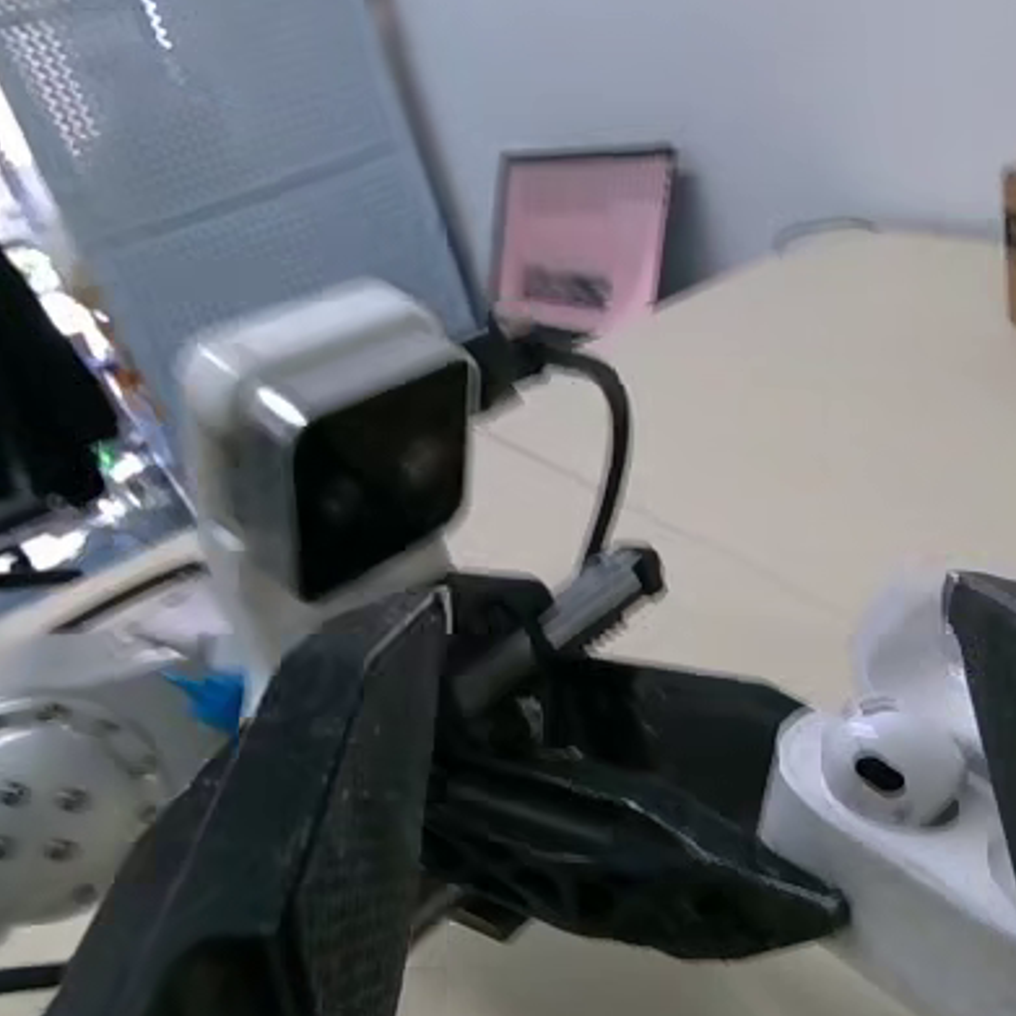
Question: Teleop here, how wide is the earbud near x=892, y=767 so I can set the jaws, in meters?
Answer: 0.018 meters.

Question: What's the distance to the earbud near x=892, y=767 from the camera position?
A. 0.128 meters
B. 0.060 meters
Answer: A

